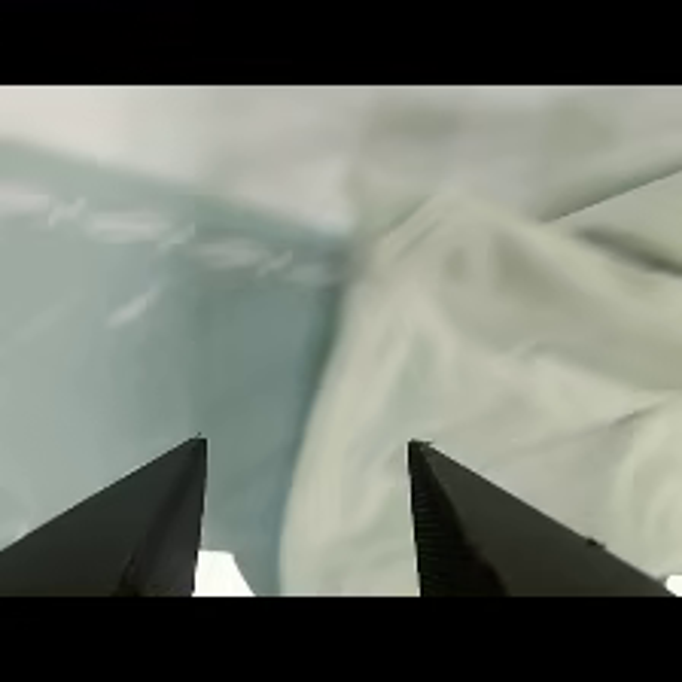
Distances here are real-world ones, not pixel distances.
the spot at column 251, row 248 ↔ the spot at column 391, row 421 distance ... 97 millimetres
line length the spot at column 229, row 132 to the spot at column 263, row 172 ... 17 millimetres
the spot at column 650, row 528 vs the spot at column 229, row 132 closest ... The spot at column 229, row 132
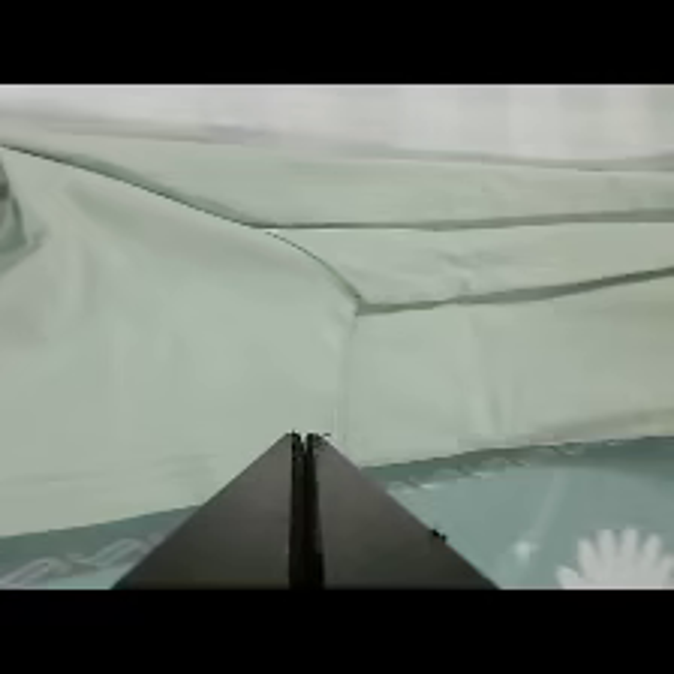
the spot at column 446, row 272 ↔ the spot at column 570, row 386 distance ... 107 millimetres
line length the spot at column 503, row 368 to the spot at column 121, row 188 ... 228 millimetres
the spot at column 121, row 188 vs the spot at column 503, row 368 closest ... The spot at column 121, row 188
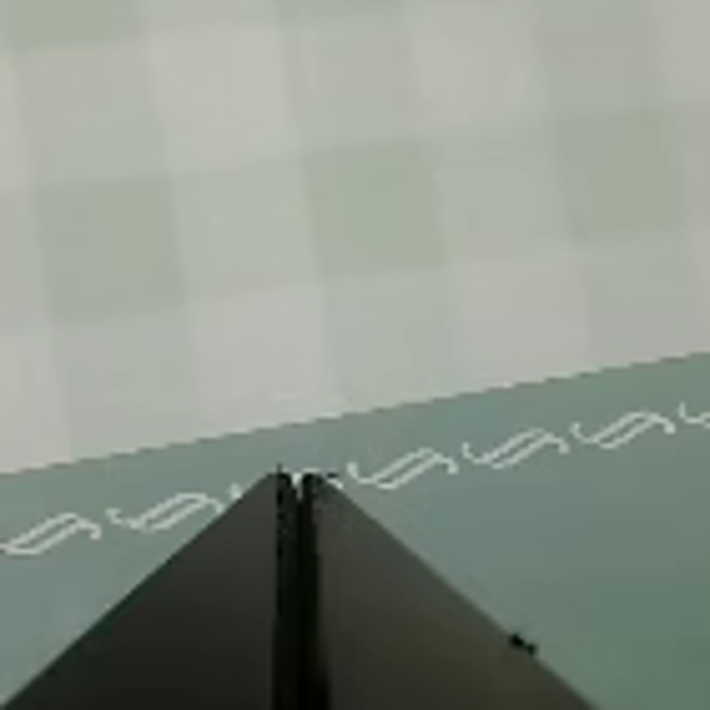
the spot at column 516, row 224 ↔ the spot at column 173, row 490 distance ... 127 millimetres
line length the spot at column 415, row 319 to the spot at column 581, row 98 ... 85 millimetres
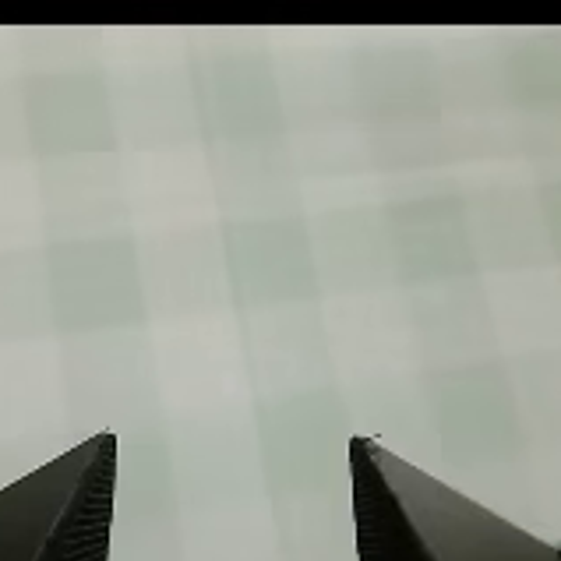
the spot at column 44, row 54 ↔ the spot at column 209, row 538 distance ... 225 millimetres
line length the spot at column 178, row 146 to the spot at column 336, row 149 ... 73 millimetres
